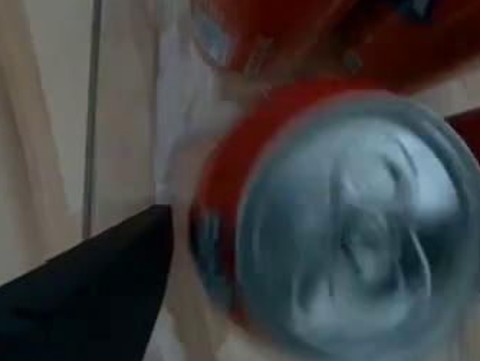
the red-and-white can at x=344, y=206 broader than 9.8 centimetres
Format: JSON
=> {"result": false}
